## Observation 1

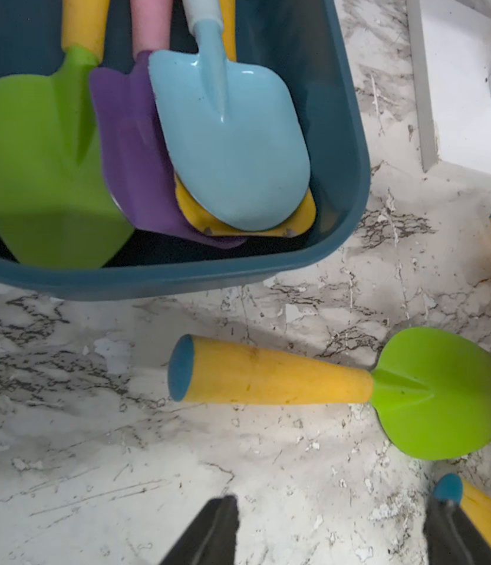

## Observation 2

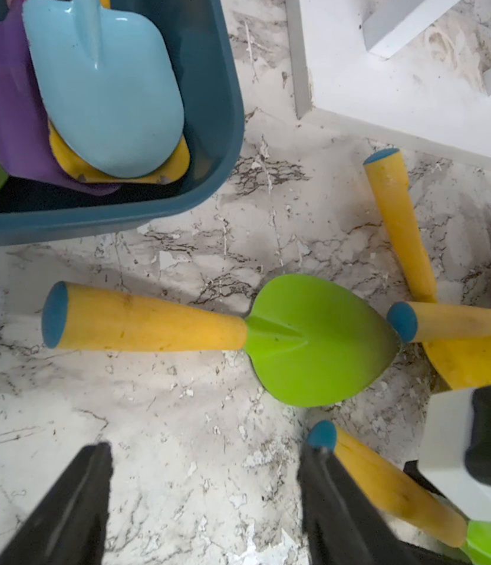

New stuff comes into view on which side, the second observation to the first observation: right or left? Left.
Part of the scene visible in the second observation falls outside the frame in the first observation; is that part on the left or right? Right.
